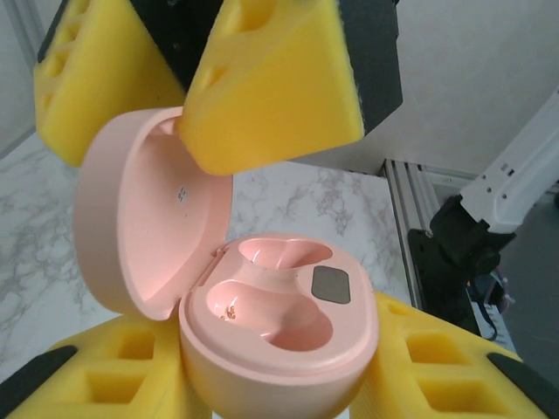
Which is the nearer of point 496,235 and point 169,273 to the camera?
point 169,273

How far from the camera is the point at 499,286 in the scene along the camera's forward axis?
1.688ft

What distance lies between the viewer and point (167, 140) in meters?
0.076

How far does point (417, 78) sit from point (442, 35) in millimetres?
80

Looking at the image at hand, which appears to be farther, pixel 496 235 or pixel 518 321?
pixel 518 321

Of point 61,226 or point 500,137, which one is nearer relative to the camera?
point 61,226

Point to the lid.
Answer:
(144, 218)

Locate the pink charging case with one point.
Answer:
(279, 345)

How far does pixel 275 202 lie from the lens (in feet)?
2.006

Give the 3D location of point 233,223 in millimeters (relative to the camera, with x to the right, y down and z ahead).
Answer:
(-71, 22, 560)

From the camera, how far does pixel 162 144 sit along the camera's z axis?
7.5 cm

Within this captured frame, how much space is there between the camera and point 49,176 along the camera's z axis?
22.94 inches

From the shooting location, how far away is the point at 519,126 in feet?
2.247

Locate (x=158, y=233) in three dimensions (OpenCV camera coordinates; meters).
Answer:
(-0.026, 0.005, 0.075)

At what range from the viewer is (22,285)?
17.00 inches

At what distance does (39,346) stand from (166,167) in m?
0.423

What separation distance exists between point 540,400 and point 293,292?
4.3 cm

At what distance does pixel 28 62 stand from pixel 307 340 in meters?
0.829

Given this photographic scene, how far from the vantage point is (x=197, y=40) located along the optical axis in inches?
5.46
